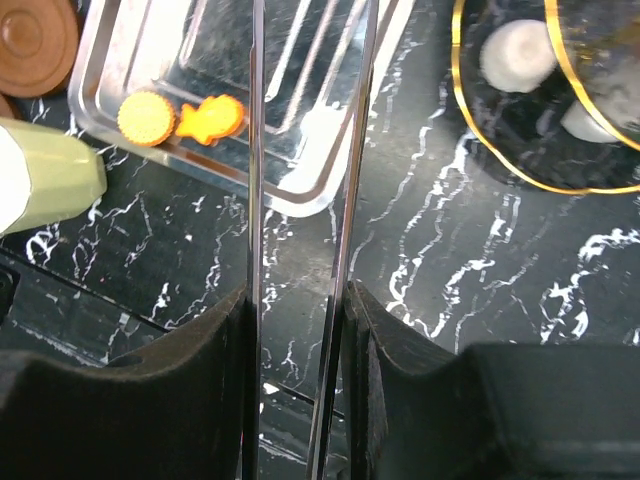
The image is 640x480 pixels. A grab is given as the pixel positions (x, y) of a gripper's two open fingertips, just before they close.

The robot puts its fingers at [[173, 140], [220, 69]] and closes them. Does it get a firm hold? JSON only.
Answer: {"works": false, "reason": "blocked"}

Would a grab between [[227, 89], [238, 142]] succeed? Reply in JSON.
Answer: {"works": true}

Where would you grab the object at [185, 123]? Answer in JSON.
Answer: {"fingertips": [[203, 88], [220, 154]]}

